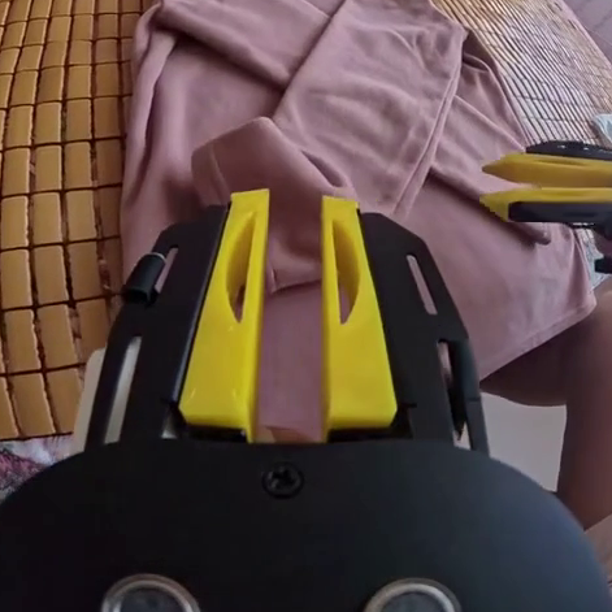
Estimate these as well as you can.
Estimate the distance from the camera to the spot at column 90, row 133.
25.2 cm
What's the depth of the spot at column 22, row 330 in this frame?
21.7 cm
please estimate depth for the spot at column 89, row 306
23.8 cm
